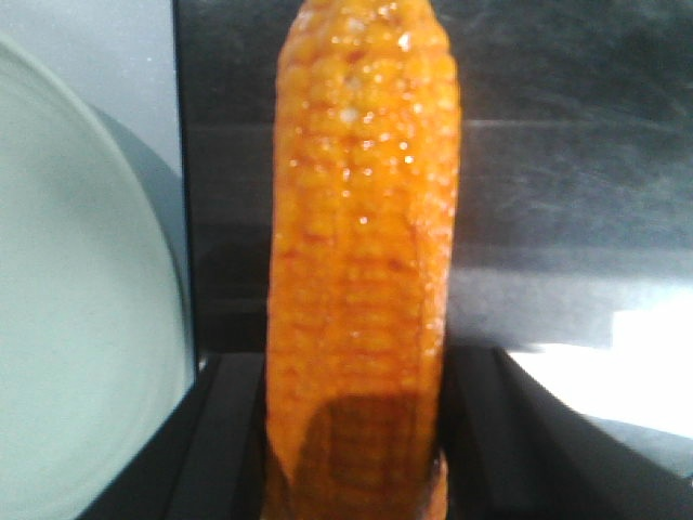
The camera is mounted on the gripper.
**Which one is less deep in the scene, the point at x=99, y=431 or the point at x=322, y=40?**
The point at x=322, y=40, by the look of it.

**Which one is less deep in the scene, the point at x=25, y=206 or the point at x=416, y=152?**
The point at x=416, y=152, by the look of it.

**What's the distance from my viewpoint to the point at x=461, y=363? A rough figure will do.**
I'd estimate 10 cm.

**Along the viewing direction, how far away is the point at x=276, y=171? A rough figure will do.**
Maybe 10 cm.

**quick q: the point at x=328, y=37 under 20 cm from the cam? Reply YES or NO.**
YES

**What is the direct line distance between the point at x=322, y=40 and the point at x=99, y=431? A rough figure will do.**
roughly 16 cm

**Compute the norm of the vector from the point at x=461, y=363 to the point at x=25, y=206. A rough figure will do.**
Roughly 15 cm.

